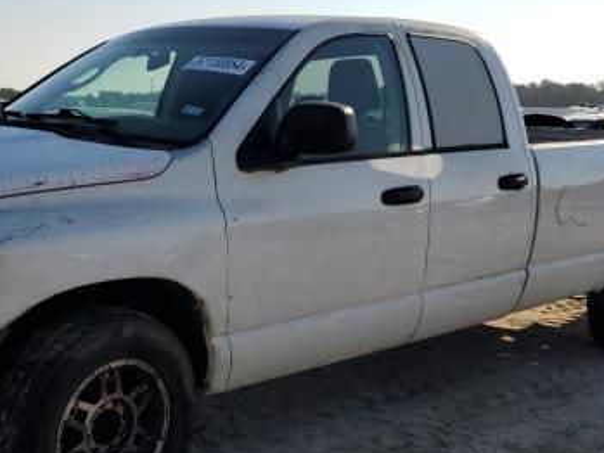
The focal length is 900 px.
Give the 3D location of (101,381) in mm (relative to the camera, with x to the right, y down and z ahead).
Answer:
(-710, 549, 3103)

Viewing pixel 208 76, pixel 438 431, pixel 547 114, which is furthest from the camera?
pixel 547 114

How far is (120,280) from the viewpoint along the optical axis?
10.4 ft

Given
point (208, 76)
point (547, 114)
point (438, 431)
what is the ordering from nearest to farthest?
point (208, 76) < point (438, 431) < point (547, 114)

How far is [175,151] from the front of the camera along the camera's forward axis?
340cm

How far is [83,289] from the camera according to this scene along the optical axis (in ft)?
10.2

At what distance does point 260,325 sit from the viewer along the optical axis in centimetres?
366

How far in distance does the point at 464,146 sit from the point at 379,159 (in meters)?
0.69

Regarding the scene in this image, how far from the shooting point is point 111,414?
3.17 meters

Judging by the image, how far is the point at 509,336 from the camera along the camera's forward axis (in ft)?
21.5

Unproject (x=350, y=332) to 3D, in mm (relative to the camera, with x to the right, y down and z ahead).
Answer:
(215, 478, 4044)

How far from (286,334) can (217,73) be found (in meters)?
1.15

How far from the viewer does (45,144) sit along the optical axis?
338cm

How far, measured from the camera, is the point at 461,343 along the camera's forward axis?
6.23m

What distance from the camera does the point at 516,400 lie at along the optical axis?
201 inches

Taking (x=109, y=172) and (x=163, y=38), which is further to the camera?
(x=163, y=38)

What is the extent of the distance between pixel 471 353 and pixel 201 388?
2.86 m

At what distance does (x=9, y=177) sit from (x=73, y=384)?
0.73 meters

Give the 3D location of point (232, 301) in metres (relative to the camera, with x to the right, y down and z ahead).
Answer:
(-0.27, 0.30, 3.51)

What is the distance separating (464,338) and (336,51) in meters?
2.91

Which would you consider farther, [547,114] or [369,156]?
[547,114]

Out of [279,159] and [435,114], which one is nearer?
[279,159]

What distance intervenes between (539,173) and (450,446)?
5.32 ft
